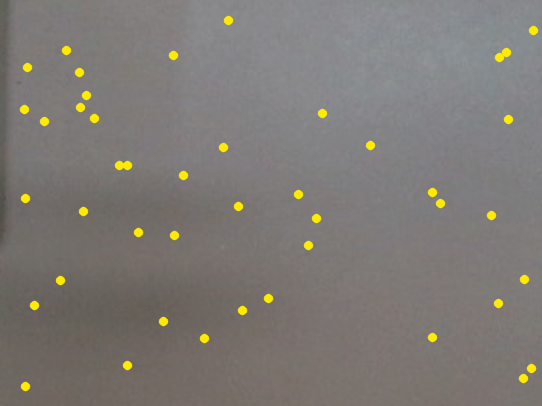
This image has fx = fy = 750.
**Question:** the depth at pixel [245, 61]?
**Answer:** 23.9 inches

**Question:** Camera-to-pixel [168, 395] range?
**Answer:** 25.4 inches

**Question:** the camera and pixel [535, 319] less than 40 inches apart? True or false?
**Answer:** True

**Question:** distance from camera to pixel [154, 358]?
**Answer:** 25.2 inches

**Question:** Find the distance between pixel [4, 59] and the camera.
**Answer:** 24.0 inches

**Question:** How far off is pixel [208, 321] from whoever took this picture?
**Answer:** 25.0 inches

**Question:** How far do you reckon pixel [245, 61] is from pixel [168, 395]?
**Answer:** 11.4 inches

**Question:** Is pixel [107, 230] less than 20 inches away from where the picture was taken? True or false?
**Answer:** False

